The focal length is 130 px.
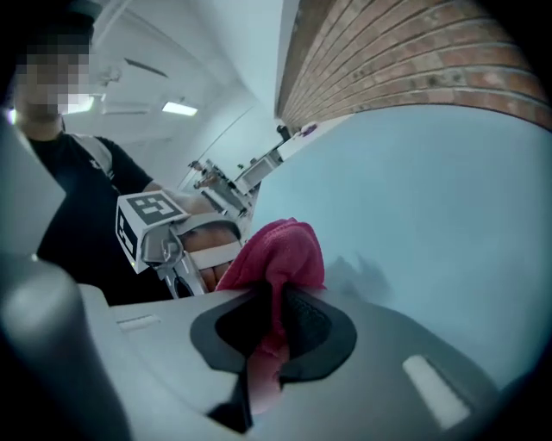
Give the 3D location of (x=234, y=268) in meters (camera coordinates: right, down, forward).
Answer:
(-0.033, 0.036, 0.091)

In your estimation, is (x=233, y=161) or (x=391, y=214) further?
(x=233, y=161)

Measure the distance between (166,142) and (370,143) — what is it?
17.659 ft

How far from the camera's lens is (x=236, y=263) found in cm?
9.3

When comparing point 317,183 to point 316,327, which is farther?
point 317,183

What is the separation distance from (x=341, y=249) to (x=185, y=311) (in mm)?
179

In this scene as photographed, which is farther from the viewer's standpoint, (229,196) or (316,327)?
(229,196)

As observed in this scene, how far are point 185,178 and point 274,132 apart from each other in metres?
3.06

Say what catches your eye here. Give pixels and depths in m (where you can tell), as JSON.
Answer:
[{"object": "cloth", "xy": [279, 255], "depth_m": 0.099}, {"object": "brick wall", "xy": [415, 60]}]

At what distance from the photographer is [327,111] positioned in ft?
3.08

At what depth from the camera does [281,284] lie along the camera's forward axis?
0.10m

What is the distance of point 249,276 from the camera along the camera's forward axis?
0.307 feet

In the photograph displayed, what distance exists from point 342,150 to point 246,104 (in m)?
4.27

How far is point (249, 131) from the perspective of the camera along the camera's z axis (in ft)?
11.15

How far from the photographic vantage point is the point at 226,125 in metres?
3.27

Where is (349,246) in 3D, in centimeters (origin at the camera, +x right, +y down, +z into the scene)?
(9.6, 3.6, 16.2)

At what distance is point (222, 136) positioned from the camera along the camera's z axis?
3.42 metres

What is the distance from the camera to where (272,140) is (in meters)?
3.51
